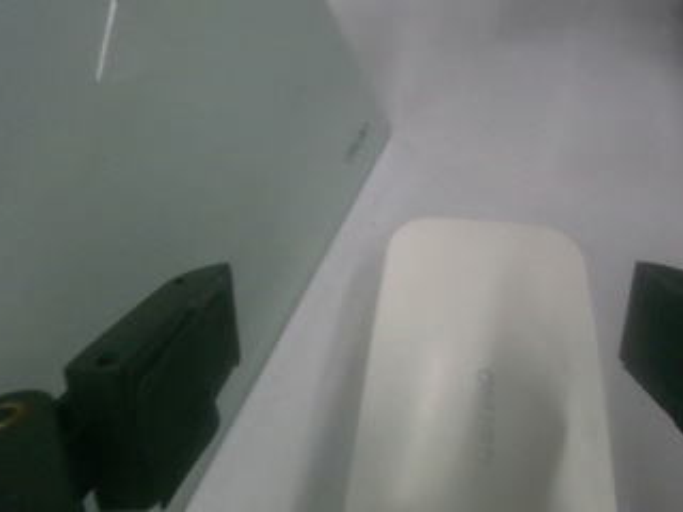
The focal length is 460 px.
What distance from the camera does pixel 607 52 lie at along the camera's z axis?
0.222m

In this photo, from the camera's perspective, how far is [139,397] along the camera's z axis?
0.065 metres

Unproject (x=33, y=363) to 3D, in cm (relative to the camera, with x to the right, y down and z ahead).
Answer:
(-6.6, 2.3, 10.6)

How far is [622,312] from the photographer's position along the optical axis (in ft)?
0.496

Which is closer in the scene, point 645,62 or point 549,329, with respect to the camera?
point 549,329

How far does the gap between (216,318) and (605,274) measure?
0.139 m

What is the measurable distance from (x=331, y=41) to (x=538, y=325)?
0.409 feet

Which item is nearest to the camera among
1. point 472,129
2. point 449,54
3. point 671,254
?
point 671,254

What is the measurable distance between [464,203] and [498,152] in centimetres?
3.3

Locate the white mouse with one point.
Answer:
(481,361)

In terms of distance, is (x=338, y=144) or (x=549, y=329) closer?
(x=549, y=329)

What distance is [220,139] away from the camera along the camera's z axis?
0.453 ft

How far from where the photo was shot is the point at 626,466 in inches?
4.96

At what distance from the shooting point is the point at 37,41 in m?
0.101

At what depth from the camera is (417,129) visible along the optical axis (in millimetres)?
211

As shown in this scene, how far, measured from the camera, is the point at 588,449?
0.349 feet

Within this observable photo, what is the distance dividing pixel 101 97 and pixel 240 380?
0.294 ft

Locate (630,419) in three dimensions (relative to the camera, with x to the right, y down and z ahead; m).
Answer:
(0.088, 0.050, 0.132)
